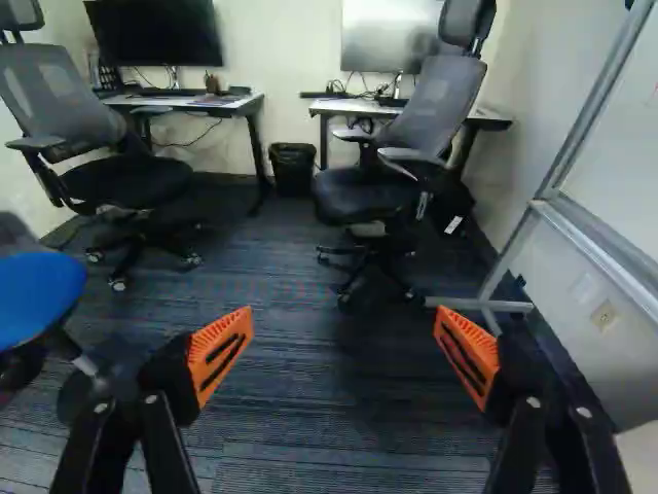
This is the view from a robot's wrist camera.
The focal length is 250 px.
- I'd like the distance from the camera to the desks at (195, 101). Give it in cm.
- about 153.4 cm
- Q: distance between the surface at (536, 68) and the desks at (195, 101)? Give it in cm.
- about 199.3 cm
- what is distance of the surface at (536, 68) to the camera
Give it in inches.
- about 50.9 in
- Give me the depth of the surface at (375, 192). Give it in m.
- about 1.120 m
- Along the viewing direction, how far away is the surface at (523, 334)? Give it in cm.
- about 119.6 cm
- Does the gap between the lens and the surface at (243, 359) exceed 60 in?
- no
